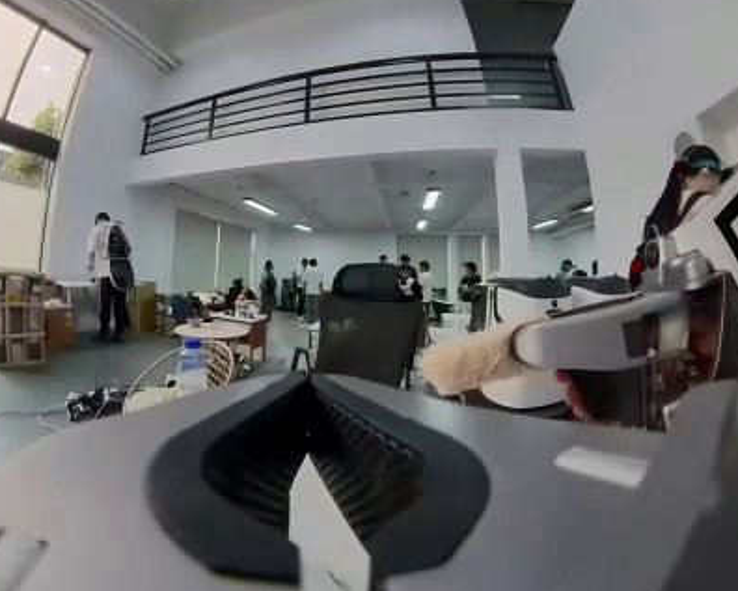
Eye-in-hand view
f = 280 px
Q: Distance from pixel column 38, row 206 to pixel column 105, row 291 (meters)?
A: 1.56
Q: For the log: distance between pixel column 537, row 176 and pixel column 459, row 185 (meters)?
A: 1.22
Q: Compared to pixel column 105, row 291, how much farther from the lens is pixel column 420, row 254 (meters)?
A: 3.80
Q: For pixel column 399, row 217 and pixel column 440, row 176, how much farther from the camera is the first (meters)?
A: 2.17
